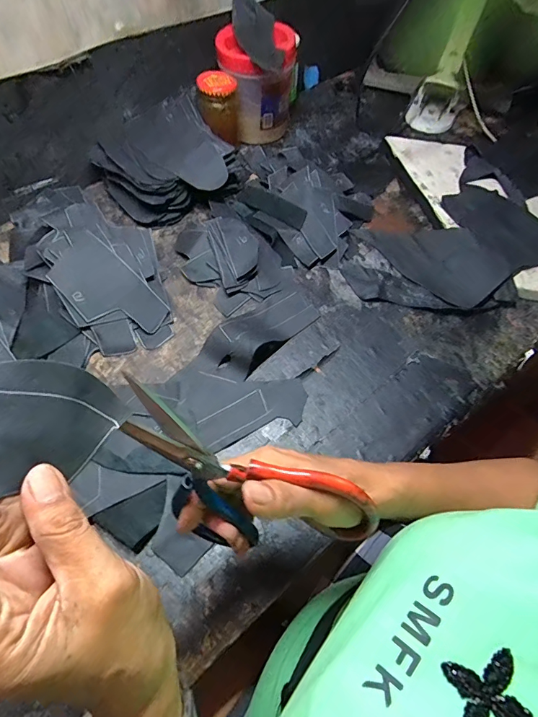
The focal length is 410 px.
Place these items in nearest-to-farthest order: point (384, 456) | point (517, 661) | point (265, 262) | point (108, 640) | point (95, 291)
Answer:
point (108, 640), point (517, 661), point (384, 456), point (95, 291), point (265, 262)

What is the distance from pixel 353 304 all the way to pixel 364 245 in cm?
11.1

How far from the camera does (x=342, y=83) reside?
31.63 inches

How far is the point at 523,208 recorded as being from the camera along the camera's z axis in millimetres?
591

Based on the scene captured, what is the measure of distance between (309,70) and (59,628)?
951 mm

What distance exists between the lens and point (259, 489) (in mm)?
211

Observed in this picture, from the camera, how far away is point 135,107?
643mm

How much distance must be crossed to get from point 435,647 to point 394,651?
0.021 m

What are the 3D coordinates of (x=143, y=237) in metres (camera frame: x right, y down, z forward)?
(-0.164, -0.158, 0.534)

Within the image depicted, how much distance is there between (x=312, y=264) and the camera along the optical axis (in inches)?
22.28

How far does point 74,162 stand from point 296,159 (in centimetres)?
35.0

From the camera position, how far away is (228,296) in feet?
1.746

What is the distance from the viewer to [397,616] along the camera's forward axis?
0.743 ft

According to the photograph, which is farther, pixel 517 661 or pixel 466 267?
pixel 466 267

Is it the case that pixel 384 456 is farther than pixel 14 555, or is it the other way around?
pixel 384 456

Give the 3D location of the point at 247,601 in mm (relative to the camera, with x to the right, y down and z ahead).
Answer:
(-19, 213, 357)

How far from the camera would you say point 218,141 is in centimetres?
60.4

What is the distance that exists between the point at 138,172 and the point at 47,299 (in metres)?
0.225

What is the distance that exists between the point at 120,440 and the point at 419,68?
0.814 meters

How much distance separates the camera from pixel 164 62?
0.622 meters

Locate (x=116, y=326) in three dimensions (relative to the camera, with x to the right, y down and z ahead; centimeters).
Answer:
(-18.4, -3.9, 49.2)

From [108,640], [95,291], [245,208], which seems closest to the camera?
[108,640]

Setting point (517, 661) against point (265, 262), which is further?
point (265, 262)
